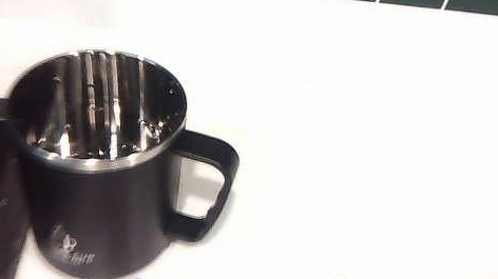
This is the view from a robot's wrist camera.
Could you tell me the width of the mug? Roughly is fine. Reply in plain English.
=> It's about 92 millimeters across.
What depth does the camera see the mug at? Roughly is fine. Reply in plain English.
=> Its depth is about 290 millimeters.
